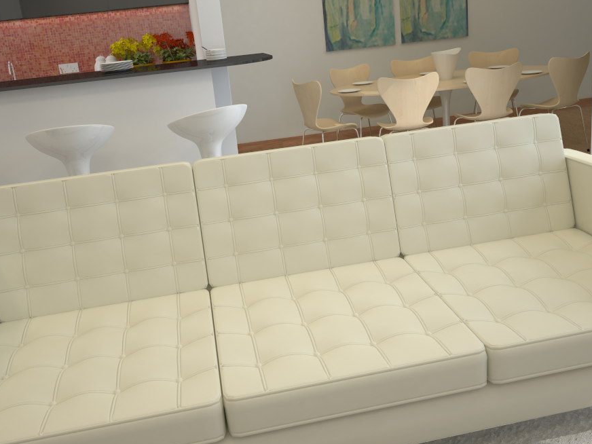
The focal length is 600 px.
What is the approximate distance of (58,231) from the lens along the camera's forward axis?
2257 millimetres

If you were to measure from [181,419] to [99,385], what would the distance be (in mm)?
314

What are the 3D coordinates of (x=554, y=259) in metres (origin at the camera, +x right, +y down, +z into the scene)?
(0.98, 0.14, 2.31)

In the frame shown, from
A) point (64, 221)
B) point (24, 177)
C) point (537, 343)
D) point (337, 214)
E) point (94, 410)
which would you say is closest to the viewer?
point (94, 410)

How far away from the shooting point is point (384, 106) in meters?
6.10

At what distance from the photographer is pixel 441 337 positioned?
6.20 ft

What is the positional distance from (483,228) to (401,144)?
1.61 ft

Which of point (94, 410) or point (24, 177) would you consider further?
point (24, 177)

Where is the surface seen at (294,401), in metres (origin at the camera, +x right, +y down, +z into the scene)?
(-0.01, 0.50, 1.71)

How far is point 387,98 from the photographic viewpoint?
4.87 meters

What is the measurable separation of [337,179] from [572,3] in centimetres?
620

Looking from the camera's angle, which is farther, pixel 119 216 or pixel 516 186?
pixel 516 186

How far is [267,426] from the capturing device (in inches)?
67.8

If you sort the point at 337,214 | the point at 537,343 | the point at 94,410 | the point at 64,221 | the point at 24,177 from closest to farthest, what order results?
the point at 94,410 → the point at 537,343 → the point at 64,221 → the point at 337,214 → the point at 24,177

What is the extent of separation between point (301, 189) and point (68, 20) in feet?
16.0

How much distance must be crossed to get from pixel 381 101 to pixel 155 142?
13.1ft

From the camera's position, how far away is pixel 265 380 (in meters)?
1.75

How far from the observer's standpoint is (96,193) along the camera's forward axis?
89.6 inches

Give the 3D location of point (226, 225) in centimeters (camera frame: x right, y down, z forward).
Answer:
(-27, 1, 236)

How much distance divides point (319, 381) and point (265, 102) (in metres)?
5.41

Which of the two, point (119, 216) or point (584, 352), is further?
point (119, 216)

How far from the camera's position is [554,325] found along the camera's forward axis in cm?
188

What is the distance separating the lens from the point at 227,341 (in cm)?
197
